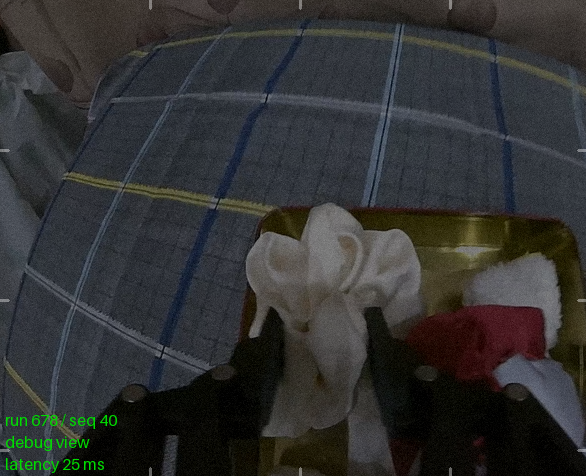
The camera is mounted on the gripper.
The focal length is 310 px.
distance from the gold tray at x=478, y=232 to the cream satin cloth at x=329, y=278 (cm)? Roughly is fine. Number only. 9
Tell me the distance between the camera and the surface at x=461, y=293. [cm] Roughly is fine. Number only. 16
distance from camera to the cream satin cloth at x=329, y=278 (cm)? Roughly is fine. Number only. 11
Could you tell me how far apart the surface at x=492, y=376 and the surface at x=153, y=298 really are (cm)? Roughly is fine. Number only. 20
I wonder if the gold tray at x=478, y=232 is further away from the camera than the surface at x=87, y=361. No.
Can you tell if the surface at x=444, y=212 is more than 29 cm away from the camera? No.
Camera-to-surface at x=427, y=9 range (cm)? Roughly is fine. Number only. 23
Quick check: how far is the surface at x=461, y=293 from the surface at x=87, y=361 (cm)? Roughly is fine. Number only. 27
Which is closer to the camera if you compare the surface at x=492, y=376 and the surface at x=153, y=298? surface at x=492, y=376
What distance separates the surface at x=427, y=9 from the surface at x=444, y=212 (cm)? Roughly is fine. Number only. 25
